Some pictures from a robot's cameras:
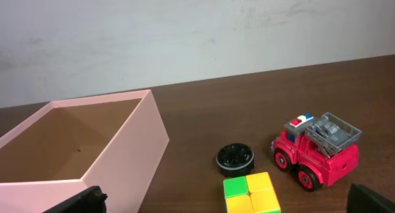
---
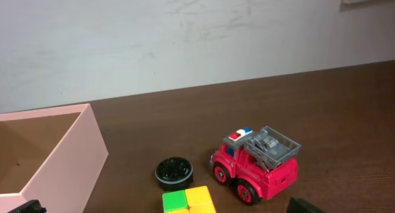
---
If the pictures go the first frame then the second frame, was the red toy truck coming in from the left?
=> no
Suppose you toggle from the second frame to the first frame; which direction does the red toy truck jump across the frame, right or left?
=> right
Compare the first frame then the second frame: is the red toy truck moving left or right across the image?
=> left
